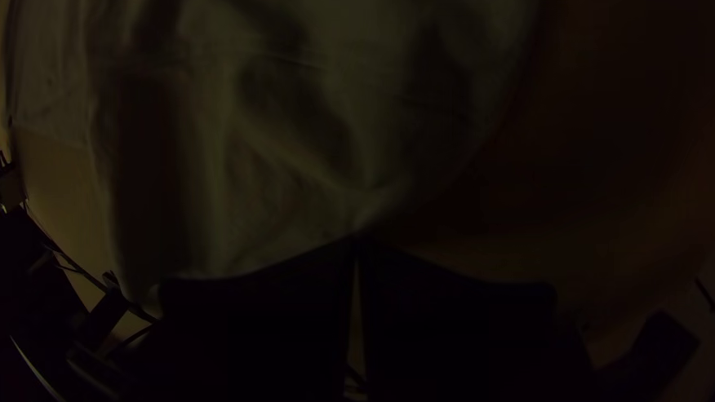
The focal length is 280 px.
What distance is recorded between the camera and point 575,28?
6.1 cm

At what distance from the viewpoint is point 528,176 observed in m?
0.09

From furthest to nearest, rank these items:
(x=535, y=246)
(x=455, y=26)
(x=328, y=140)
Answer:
(x=535, y=246) → (x=328, y=140) → (x=455, y=26)

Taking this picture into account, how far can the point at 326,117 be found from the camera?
0.08 m

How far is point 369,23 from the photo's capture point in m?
0.06

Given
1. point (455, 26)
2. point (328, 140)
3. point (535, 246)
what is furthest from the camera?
point (535, 246)

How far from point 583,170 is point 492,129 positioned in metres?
0.05

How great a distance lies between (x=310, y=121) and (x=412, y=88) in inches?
1.23

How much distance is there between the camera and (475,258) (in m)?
0.11

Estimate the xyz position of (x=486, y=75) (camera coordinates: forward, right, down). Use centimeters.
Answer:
(6.6, 3.6, -3.4)

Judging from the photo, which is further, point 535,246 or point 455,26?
point 535,246

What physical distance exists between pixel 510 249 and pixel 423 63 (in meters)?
0.09

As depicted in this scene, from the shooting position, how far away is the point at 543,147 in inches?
3.36

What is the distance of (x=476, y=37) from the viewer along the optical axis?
2.42 inches

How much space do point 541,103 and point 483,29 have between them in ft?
0.12

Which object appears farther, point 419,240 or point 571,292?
point 571,292

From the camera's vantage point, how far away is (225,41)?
7.1cm

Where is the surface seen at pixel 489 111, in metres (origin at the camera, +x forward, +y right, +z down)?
(0.071, 0.038, -0.025)

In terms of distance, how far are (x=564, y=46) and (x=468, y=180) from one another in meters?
0.06

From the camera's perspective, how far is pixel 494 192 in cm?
9.7

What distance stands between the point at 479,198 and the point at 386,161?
41 mm

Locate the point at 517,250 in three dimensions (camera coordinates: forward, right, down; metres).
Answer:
(0.108, 0.070, 0.024)
